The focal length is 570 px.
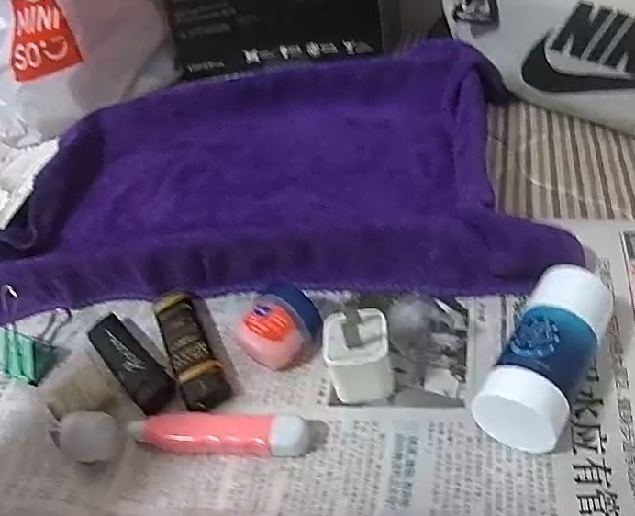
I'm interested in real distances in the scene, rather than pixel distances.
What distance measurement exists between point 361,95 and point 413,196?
0.134m

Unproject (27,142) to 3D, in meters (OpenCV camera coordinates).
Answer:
(-0.336, -0.144, 0.579)

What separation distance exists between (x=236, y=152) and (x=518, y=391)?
0.975 feet

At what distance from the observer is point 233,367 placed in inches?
10.66

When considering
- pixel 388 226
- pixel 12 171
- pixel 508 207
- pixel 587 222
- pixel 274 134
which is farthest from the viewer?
pixel 12 171

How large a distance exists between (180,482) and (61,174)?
30.1cm

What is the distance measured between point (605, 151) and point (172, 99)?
0.345 meters

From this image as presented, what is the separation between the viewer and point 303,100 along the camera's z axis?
441 millimetres

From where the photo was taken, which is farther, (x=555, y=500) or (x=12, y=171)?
(x=12, y=171)

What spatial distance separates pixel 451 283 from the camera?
0.876 feet

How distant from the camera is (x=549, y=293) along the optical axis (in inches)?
8.51

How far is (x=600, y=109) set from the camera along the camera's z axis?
347 mm

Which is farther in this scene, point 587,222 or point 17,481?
point 587,222

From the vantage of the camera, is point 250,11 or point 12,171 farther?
point 12,171

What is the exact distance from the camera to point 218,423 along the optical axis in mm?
235

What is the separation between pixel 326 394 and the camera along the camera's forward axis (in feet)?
0.809

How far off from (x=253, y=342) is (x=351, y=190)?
0.430 feet

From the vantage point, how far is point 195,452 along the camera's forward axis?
0.774 ft

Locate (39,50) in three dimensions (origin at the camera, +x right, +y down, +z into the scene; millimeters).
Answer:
(-275, -208, 473)

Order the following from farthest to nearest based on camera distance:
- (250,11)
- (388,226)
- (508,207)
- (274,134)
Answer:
(250,11)
(274,134)
(508,207)
(388,226)

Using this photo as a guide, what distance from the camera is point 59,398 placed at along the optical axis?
0.252m

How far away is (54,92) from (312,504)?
49.1 cm

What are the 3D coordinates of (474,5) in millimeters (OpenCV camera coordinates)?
(101, -188, 375)
